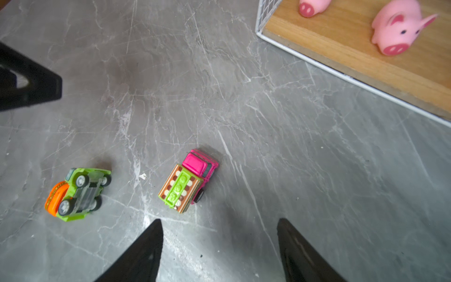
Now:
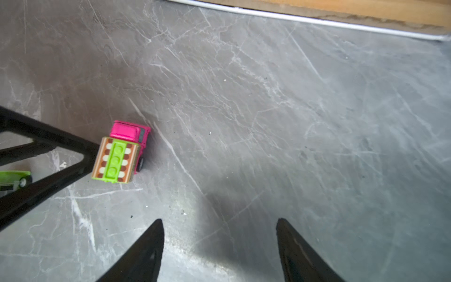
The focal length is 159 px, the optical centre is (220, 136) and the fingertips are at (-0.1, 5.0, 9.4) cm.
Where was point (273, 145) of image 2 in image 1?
[365, 237]
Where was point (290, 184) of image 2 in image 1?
out of view
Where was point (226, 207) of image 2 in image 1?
out of view
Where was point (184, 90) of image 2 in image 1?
[276, 143]
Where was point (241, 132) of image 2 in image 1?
[331, 209]
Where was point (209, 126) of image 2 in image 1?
[297, 190]
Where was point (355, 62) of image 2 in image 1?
out of view
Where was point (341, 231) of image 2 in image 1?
out of view
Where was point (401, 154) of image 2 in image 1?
out of view
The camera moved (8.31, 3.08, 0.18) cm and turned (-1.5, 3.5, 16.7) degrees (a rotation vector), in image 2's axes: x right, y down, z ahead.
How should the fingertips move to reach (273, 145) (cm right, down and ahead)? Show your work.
Match in image 1: (365, 237)
Lens distortion: small
Corrected for the turn = (365, 237) rotated by (1.5, -3.5, -16.7) degrees = (367, 185)
Shift in x = 367 - 273 = 94 px
Pixels from centre = 367 - 220 = 147 px
Depth = (focal length * move right - pixels from centre * move ahead) / shift = (159 * 8.31 - 147 * 0.18) / 94 = (1321.29 - 26.46) / 94 = 1294.83 / 94 = 13.8 cm
Right of the camera = (x - centre x) * depth / focal length = (273 - 220) * 13.8 / 159 = 4.6 cm
Down from the camera = (y - centre y) * depth / focal length = (145 - 136) * 13.8 / 159 = 0.8 cm
From the fingertips = (right, down, depth) - fingertips = (4.6, 0.8, 13.8) - (-0.1, 5.0, 9.4) = (4.7, -4.2, 4.4) cm
Would the fingertips close on that exact spot? no
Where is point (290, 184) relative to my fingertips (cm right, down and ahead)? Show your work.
Match in image 1: out of view, so can't triangulate
Depth by eye ≈ 13.2 cm
Right of the camera ≈ 5.9 cm
Down from the camera ≈ 3.8 cm
From the fingertips = (right, down, depth) - fingertips = (5.9, 3.8, 13.2) - (-0.1, 5.0, 9.4) = (6.0, -1.2, 3.8) cm
Would the fingertips close on that exact spot? no
